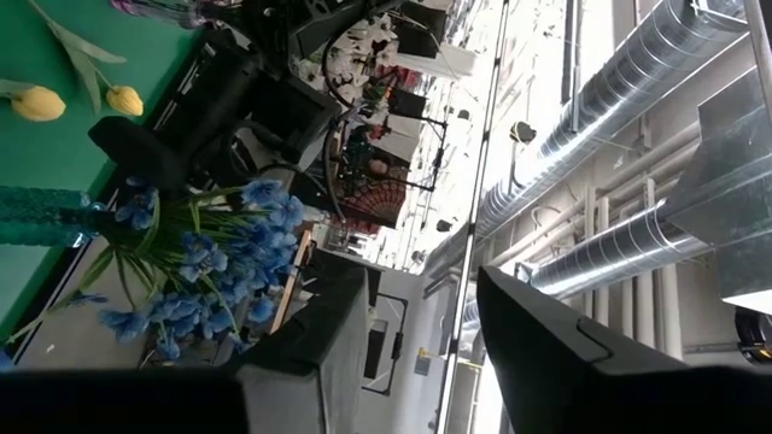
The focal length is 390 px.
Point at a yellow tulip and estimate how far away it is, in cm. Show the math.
Location: (36, 103)
Opposite edges: (38, 86), (38, 121)
Span in pixels = 121 - 86 = 35 px
True span ~ 3.5 cm
Distance = focal length * true span / span in pixels = 390 * 3.5 / 35 = 39.0 cm
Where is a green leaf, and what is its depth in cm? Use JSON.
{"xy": [151, 233], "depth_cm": 35.7}
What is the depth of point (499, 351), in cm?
9.4
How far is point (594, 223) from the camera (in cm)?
274.1
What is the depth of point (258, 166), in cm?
39.1
